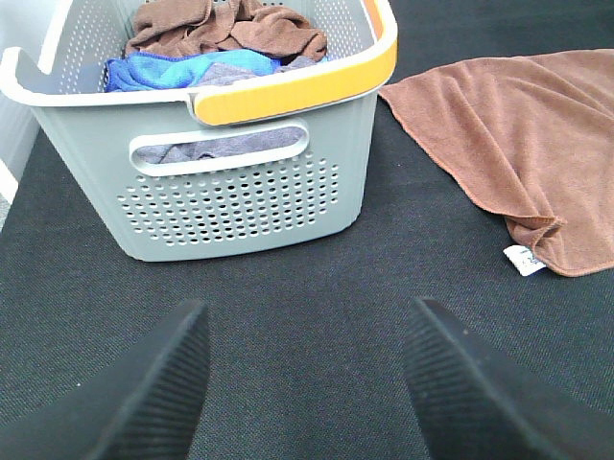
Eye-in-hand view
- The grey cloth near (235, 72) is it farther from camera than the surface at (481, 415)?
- yes
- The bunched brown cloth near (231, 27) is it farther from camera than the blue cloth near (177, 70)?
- yes
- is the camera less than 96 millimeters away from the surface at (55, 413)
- yes
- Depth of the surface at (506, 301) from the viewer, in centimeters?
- Approximately 39.6 centimeters.
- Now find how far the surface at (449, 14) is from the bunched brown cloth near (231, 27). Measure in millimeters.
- About 342 millimeters apart.
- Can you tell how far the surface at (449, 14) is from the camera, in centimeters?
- Somewhere near 70.4 centimeters.
